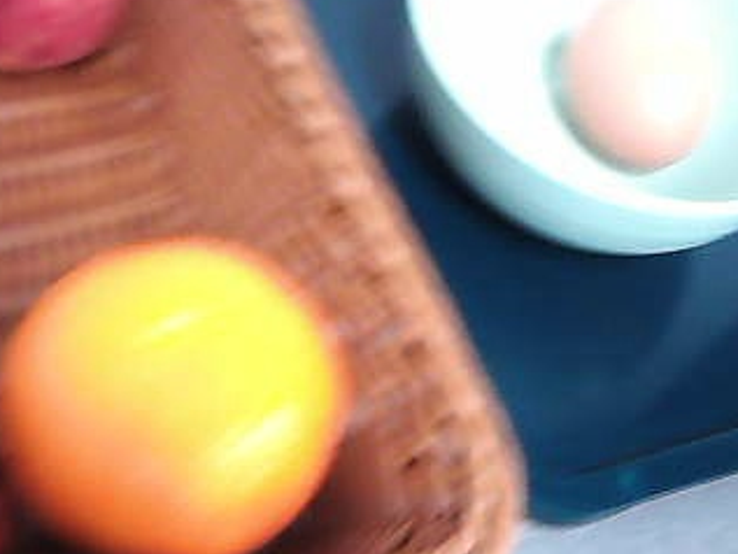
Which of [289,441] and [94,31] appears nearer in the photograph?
[289,441]

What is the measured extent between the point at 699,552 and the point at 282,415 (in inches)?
6.07

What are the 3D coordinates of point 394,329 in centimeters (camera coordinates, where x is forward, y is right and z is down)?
(25.3, 0.6, 1.3)

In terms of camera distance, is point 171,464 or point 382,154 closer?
point 171,464

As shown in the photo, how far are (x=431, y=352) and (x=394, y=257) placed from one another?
1.05 inches

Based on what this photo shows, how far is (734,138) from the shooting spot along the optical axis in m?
0.368

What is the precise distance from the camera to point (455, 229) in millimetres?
349

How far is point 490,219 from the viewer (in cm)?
35.5

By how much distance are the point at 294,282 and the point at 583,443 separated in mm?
103

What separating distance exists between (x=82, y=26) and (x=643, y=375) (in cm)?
19.8

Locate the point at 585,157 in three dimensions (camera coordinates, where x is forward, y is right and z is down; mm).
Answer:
(376, 75, -41)

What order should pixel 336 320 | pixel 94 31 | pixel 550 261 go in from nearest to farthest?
pixel 336 320 < pixel 94 31 < pixel 550 261

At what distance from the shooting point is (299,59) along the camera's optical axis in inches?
11.26

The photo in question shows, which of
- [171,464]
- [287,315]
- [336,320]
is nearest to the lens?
[171,464]

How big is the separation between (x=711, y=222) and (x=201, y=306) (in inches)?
6.26

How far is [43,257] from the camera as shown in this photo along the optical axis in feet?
0.973

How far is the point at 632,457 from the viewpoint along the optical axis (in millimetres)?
317

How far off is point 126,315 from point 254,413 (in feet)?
0.114

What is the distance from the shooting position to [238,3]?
29.7 centimetres

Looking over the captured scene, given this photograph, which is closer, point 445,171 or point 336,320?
point 336,320

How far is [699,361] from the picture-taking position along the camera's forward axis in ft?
1.125

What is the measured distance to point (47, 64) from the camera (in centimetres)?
30.8

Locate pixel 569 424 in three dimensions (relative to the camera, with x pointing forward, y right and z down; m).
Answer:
(0.318, 0.060, 0.045)
